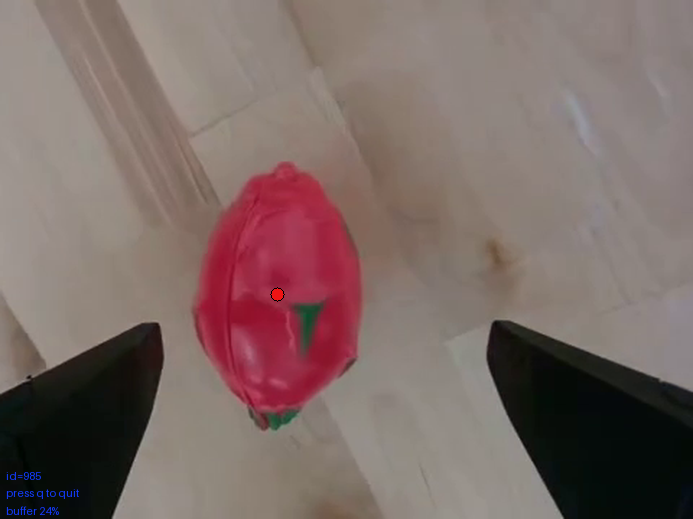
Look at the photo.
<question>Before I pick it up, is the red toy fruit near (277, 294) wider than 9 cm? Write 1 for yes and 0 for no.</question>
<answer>0</answer>
